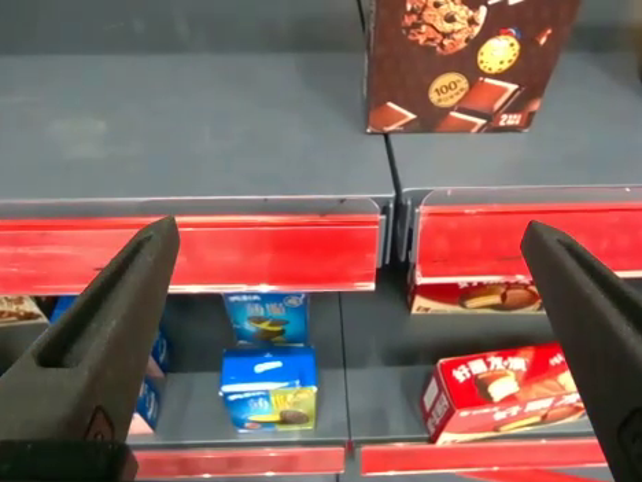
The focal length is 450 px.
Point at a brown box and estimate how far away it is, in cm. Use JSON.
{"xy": [462, 59], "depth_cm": 21.3}
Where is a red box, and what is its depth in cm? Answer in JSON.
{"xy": [498, 392], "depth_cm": 47.8}
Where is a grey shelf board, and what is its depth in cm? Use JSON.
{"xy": [114, 102], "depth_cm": 26.6}
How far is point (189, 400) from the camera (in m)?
0.554
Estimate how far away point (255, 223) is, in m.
0.219
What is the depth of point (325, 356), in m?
0.607
